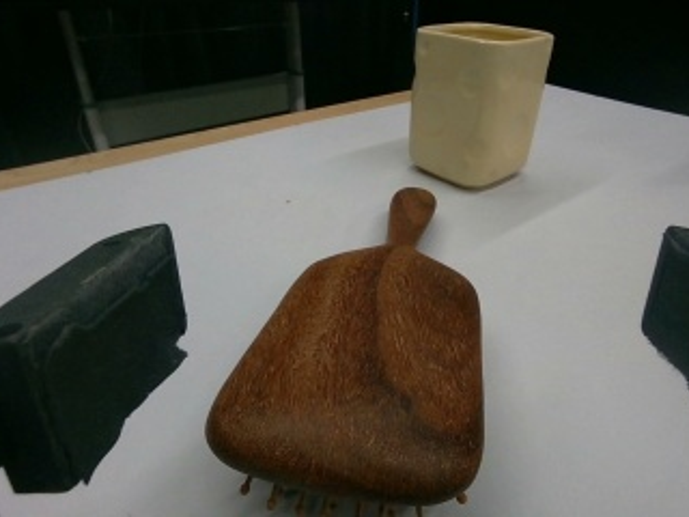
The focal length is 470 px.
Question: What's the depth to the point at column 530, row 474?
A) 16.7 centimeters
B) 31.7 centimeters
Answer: A)

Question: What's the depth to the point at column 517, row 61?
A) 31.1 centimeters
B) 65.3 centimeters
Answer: A)

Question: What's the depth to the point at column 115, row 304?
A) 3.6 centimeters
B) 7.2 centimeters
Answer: B)

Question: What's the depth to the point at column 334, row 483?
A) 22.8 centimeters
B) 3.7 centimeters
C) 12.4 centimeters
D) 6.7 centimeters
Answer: C)

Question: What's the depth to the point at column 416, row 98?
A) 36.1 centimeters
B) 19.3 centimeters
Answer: A)

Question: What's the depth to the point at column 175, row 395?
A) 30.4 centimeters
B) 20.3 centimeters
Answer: B)

